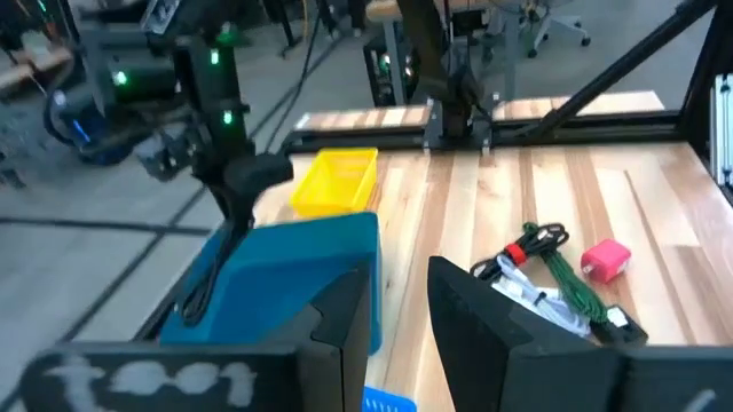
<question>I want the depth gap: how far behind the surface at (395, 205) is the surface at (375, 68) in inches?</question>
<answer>Approximately 81.9 inches</answer>
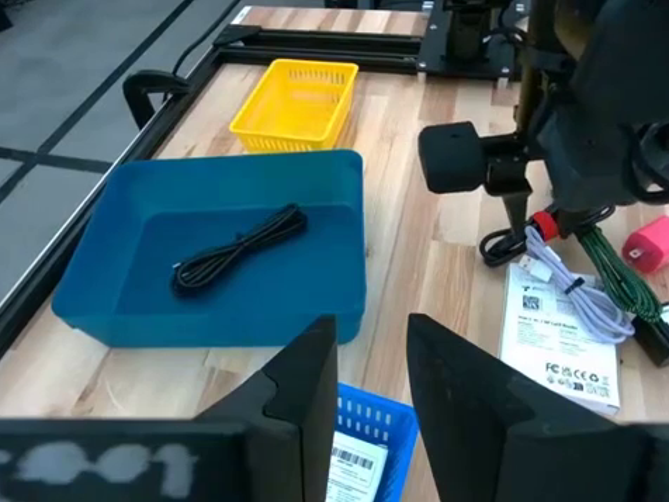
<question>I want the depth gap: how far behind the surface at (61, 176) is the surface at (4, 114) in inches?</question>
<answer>Approximately 14.9 inches</answer>
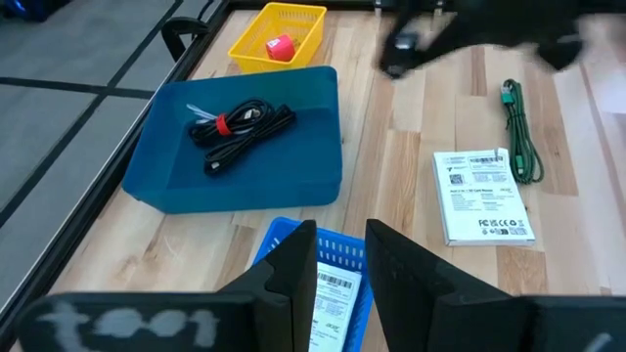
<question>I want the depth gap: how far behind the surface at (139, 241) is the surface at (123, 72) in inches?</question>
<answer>Approximately 68.6 inches</answer>
